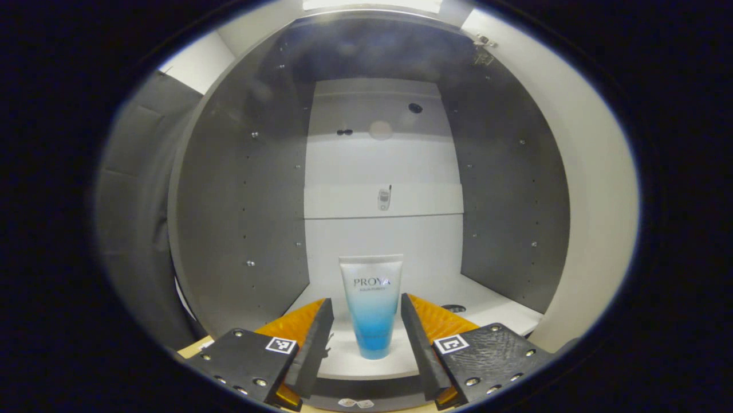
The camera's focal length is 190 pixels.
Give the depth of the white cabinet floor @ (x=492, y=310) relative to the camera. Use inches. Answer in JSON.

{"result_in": 5.9}

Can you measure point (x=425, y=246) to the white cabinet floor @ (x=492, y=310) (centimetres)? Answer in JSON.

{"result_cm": 18.1}

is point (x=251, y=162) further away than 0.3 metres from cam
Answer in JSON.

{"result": false}

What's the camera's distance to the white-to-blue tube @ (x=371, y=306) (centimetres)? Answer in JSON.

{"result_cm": 10.7}

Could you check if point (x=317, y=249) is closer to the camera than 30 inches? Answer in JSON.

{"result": true}

